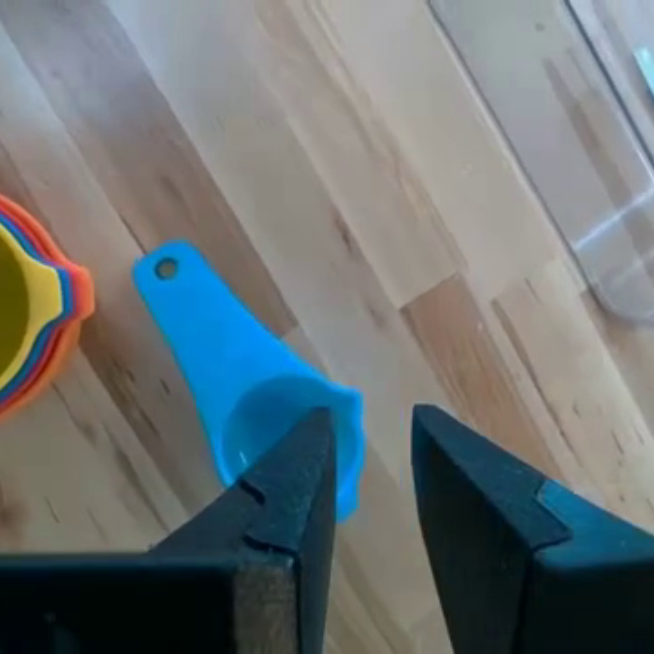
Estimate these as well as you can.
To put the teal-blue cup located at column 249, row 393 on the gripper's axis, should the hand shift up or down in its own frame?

down

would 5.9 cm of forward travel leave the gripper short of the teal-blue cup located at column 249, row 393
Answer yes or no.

yes

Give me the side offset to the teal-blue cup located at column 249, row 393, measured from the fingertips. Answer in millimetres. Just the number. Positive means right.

-42

